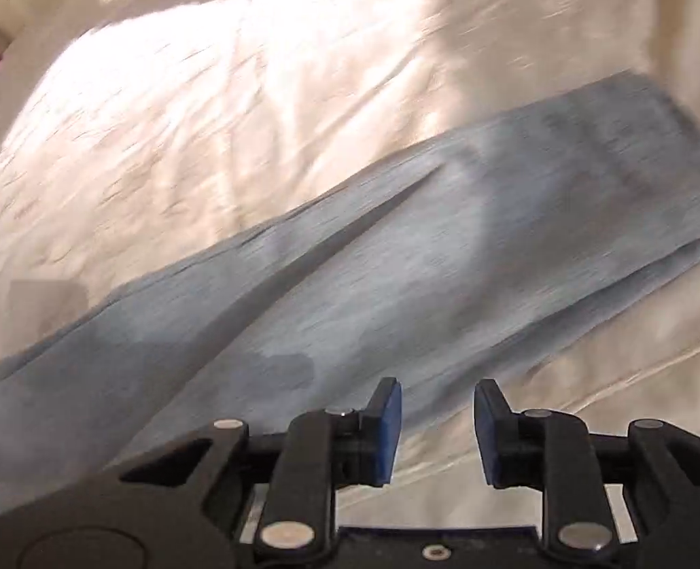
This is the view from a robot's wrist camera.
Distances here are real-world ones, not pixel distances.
line length the point at (598, 317) to the point at (653, 470): 16 centimeters
line length the point at (243, 242) to the point at (232, 149): 10 centimeters
line length the point at (640, 472) to the point at (305, 205): 26 centimeters
